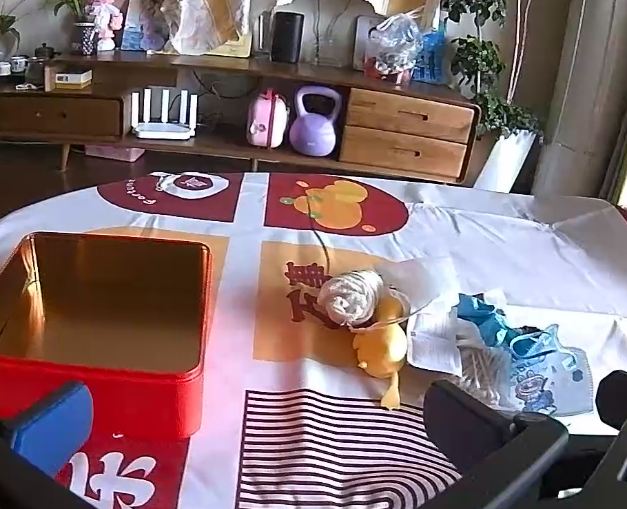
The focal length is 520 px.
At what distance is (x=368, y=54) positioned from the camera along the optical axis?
1.952m

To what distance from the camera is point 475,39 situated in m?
1.997

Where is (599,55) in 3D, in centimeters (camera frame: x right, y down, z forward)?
(116.3, -78.9, 173.2)

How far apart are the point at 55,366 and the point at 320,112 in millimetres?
1764

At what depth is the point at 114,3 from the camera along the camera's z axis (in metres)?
1.854

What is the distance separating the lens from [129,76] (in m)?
1.863

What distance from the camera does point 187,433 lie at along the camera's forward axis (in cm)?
34.5

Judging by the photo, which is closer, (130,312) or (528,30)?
(130,312)

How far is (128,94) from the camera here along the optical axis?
73.55 inches

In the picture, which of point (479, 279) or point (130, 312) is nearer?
point (130, 312)

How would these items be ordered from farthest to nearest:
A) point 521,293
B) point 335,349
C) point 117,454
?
point 521,293, point 335,349, point 117,454

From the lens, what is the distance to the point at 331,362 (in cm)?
44.4

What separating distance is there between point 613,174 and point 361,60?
1.159 m

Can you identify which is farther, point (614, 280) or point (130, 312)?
point (614, 280)

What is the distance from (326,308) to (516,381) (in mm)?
190

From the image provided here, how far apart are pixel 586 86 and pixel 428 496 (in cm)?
200.9

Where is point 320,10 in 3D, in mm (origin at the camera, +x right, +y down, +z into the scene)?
(49, -1025, 2009)

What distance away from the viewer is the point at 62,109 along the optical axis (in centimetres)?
178.1

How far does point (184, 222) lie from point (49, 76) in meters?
1.516

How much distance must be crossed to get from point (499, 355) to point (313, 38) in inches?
75.66

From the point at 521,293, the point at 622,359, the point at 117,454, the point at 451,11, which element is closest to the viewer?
the point at 117,454

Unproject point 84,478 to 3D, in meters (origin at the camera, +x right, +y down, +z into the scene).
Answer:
(-0.148, 0.148, 0.293)

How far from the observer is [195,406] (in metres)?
0.343
